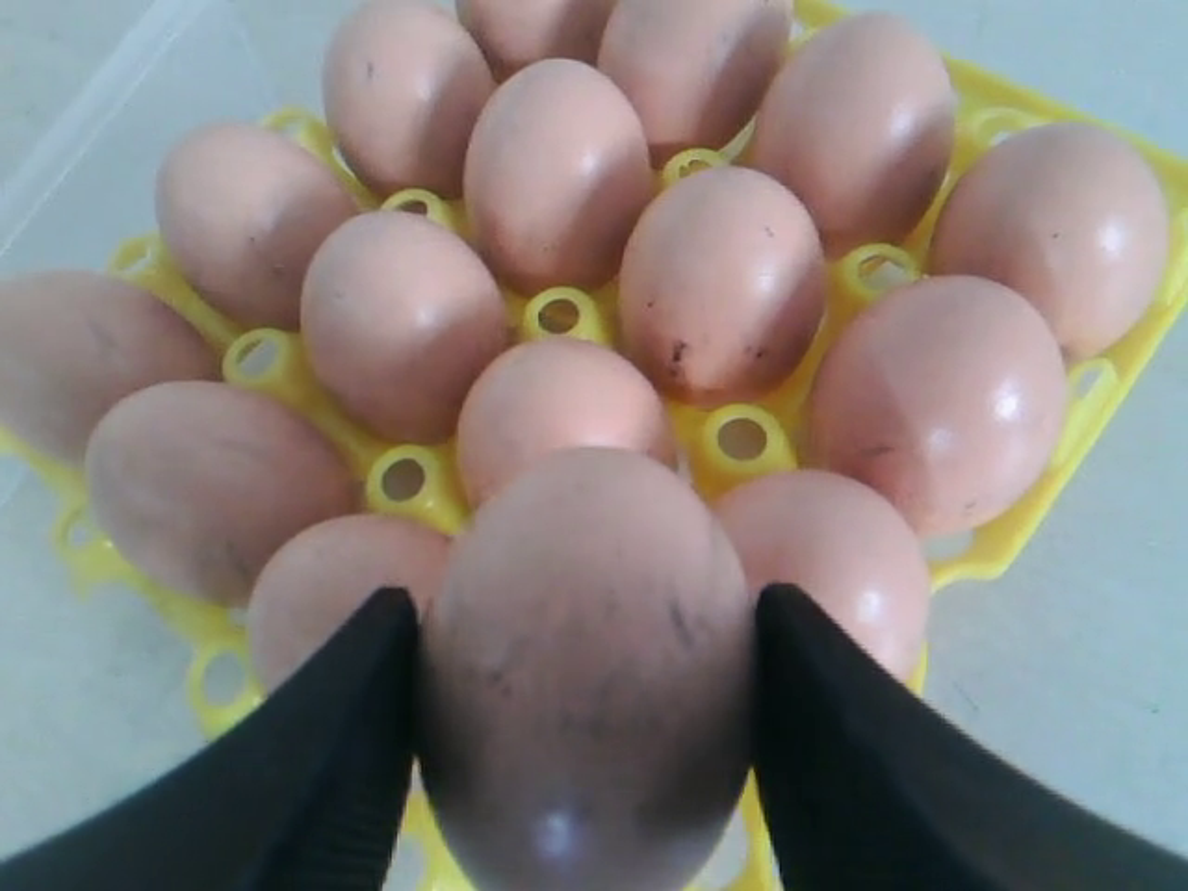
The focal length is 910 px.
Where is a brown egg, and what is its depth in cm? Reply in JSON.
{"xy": [587, 639], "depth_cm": 9.2}
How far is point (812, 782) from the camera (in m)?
0.095
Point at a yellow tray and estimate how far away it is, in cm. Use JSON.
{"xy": [732, 444], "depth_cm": 18.4}
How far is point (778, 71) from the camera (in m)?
0.212
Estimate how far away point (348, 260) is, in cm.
18.4
